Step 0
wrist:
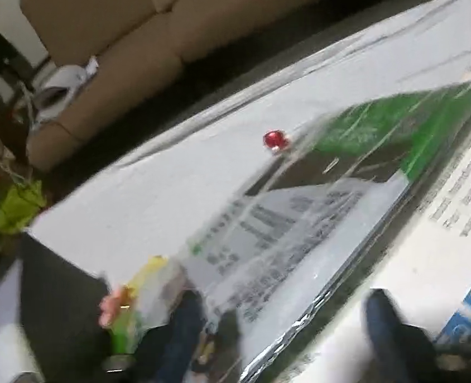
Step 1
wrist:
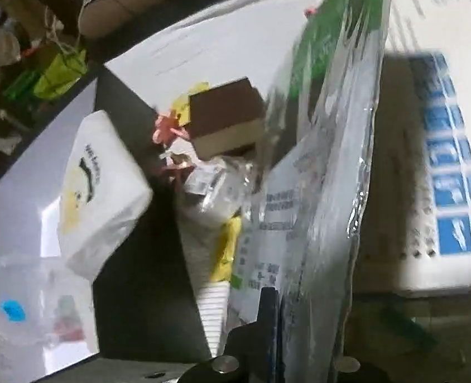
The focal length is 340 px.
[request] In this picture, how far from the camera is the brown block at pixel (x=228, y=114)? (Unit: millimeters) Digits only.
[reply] 323
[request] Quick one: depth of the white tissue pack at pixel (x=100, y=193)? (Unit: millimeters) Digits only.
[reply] 224
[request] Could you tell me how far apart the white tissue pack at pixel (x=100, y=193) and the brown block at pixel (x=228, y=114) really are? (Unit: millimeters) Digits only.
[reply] 150
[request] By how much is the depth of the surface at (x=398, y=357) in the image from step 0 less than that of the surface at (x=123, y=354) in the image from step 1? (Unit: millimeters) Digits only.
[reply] 116
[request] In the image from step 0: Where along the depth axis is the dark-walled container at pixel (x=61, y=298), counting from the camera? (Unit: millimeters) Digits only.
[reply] 281
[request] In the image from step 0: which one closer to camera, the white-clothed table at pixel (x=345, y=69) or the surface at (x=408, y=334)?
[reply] surface at (x=408, y=334)
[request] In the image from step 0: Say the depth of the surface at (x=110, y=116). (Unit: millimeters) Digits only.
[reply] 984
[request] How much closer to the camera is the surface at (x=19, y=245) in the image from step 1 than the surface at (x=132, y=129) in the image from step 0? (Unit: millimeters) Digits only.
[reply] 581
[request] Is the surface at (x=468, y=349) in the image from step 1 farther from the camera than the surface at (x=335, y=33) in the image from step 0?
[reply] No.
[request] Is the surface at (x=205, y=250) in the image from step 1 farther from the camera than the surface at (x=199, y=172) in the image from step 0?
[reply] No.
